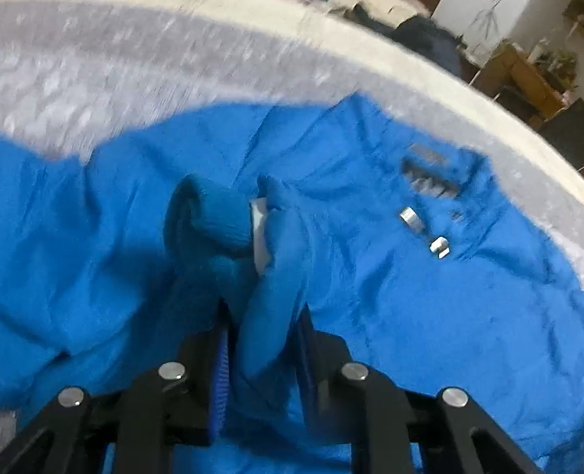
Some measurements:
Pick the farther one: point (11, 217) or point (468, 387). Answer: Point (468, 387).
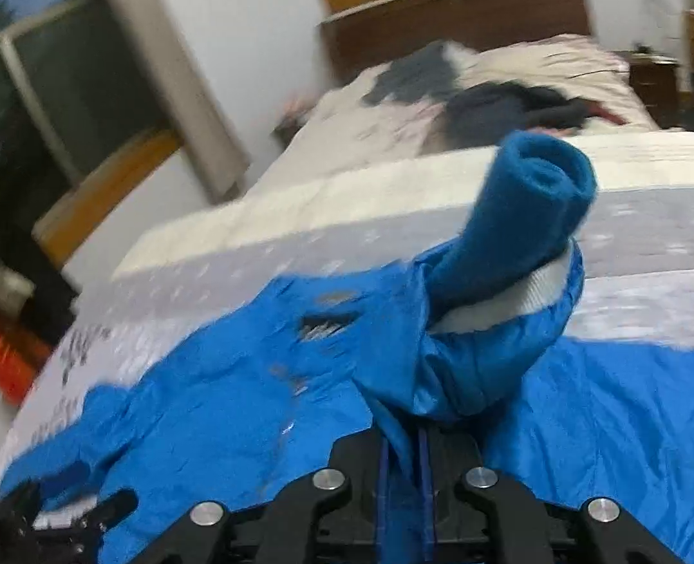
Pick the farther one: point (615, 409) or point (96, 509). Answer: Point (615, 409).
